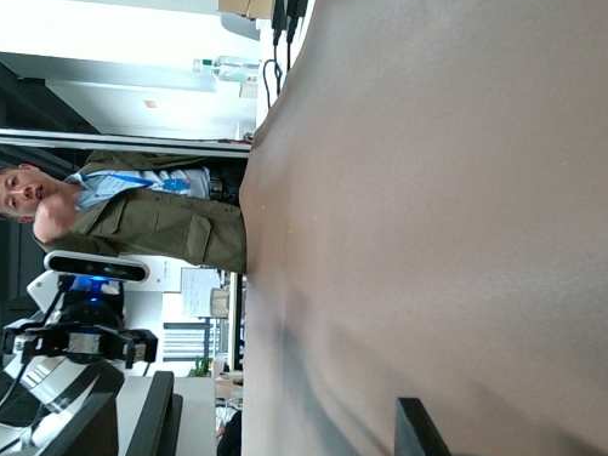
As for the spot at pixel (x=573, y=377) and the spot at pixel (x=470, y=17), the farther away is the spot at pixel (x=470, y=17).
